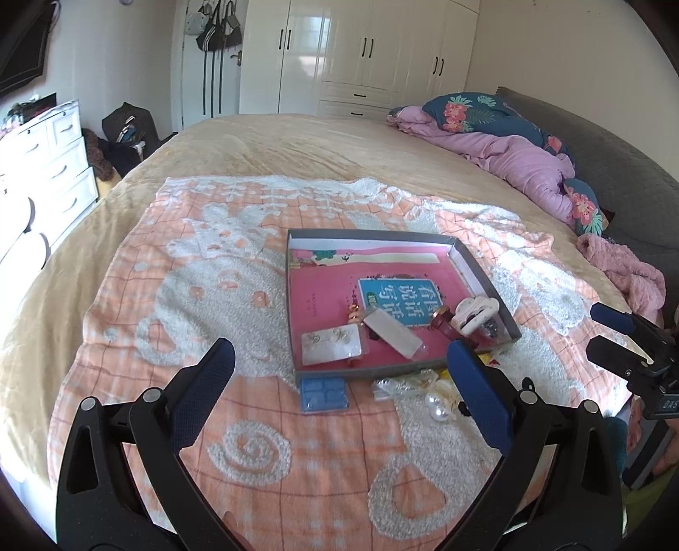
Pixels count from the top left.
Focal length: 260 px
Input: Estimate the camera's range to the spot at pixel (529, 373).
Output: About 11.0 in.
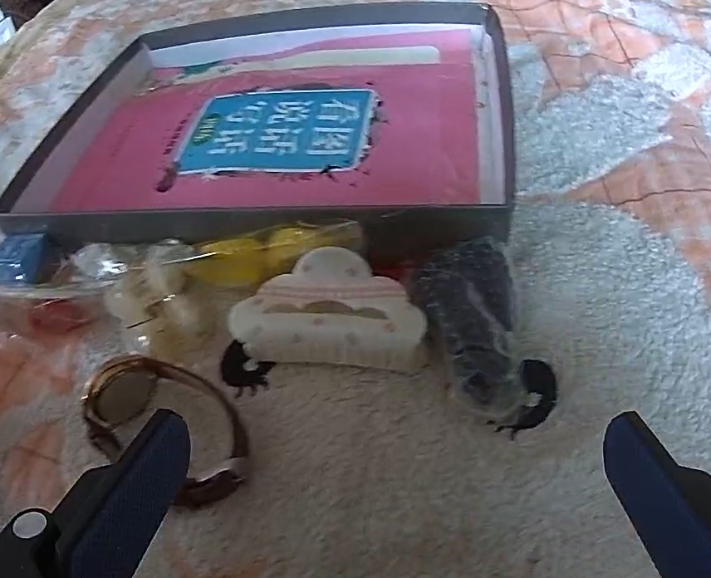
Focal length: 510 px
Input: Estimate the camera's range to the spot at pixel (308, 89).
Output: About 13.4 in.
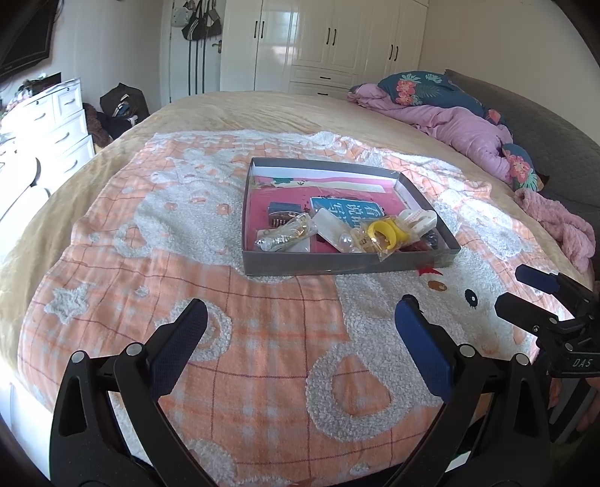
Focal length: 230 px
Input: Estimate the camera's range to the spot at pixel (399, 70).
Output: About 82.4 in.
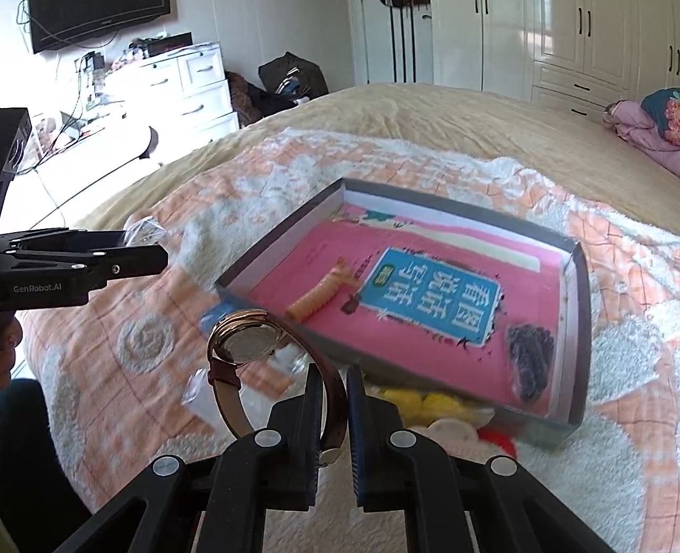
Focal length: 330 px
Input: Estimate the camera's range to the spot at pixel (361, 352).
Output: About 8.3 in.
